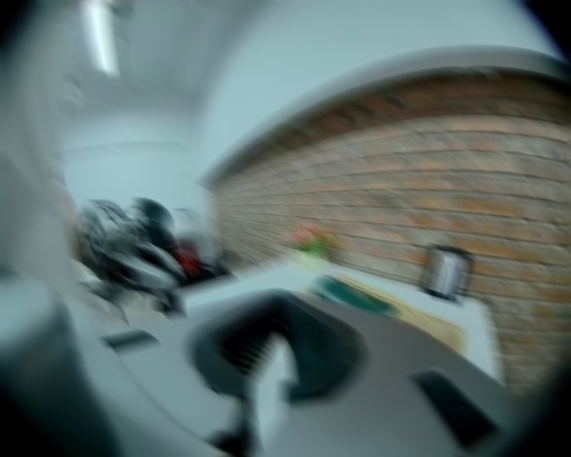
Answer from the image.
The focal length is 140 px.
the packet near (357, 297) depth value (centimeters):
26.0
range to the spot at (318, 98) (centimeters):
42.6
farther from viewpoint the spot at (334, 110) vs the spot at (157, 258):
spot at (334, 110)
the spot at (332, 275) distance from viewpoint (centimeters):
52.8
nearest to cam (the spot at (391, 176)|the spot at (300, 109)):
spot at (391, 176)
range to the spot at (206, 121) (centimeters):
155.0
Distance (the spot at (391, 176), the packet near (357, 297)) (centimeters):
39.9
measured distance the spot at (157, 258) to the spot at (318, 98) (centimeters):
68.4
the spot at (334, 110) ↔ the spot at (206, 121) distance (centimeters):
193.9
